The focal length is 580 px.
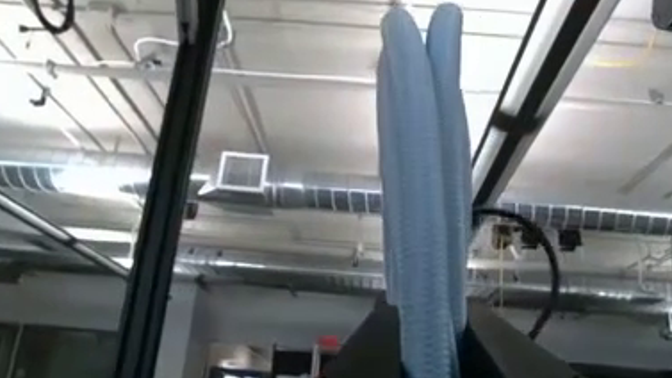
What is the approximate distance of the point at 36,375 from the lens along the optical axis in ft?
16.066

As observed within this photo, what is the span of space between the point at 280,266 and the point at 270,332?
0.650 metres

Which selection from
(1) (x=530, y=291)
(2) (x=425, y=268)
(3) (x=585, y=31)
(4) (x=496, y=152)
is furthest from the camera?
(1) (x=530, y=291)

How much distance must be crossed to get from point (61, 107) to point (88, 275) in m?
2.080

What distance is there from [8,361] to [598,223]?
193.83 inches

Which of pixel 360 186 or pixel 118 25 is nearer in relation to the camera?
pixel 118 25

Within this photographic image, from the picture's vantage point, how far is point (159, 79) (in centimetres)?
333.1

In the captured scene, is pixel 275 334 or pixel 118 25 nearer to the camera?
pixel 118 25

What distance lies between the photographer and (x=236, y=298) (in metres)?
5.136

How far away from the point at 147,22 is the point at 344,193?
1.567 meters

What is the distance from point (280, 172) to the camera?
3917 mm

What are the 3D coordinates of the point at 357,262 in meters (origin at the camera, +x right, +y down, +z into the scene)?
(0.181, 0.620, 4.748)

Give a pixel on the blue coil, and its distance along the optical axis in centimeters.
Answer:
(423,323), 8.3 centimeters

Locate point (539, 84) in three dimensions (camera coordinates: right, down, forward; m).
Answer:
(0.665, -0.339, 1.868)

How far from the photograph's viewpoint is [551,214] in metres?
3.949

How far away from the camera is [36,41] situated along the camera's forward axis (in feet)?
10.420

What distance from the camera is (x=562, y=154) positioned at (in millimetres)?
3558

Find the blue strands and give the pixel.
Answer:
[423,207]

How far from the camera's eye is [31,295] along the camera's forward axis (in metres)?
5.179
